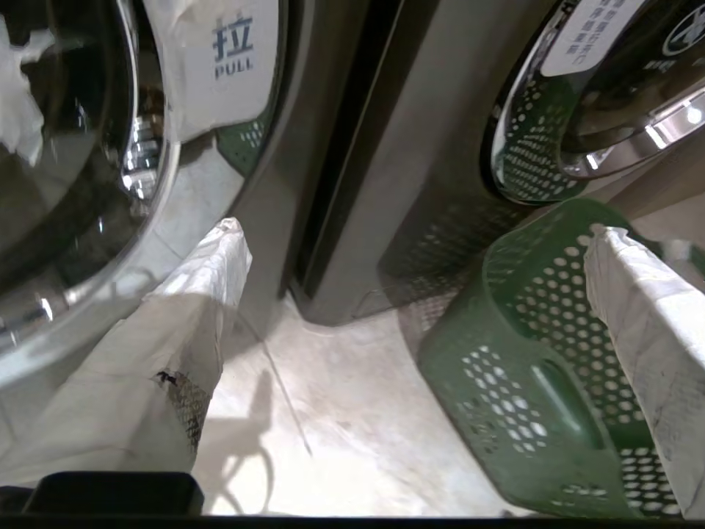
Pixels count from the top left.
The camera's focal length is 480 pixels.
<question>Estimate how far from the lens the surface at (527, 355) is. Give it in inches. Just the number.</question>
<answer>18.9</answer>
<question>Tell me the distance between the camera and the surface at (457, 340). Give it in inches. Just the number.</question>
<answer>24.0</answer>
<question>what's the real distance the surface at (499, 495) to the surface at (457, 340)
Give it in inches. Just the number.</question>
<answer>12.2</answer>
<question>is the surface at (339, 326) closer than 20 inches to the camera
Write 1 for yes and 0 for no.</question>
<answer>0</answer>
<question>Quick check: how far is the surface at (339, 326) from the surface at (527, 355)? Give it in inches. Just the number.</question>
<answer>14.9</answer>
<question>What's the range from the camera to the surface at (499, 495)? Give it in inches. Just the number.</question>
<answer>29.1</answer>
